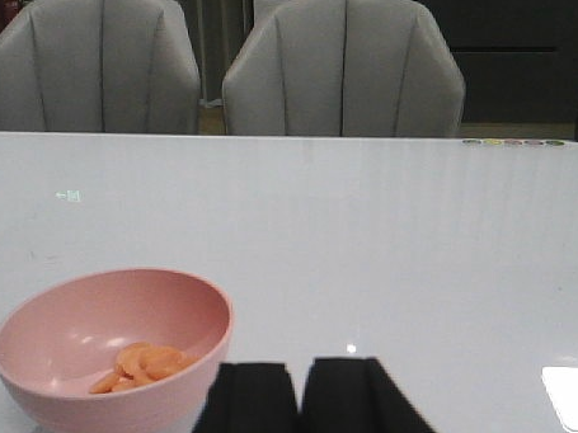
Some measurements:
| sensor-to-point at 60,125 distance | 140 cm. |
| the point at 346,197 minus the point at 296,414 depth | 60 cm. |
| the point at 112,349 distance from viewpoint | 43 cm. |
| distance from camera to the point at 314,150 | 86 cm. |
